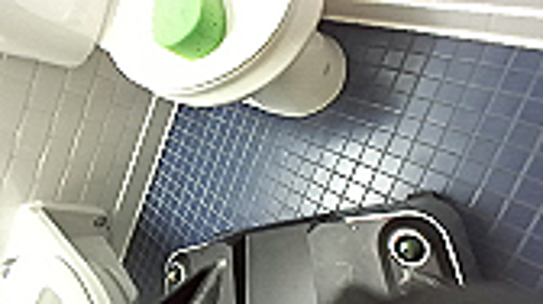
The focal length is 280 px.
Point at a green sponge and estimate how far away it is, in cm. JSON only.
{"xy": [189, 21], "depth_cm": 42.2}
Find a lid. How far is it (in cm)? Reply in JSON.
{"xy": [166, 72], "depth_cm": 53.9}
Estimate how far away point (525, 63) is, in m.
0.62
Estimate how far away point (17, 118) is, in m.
0.83
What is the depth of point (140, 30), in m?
0.60
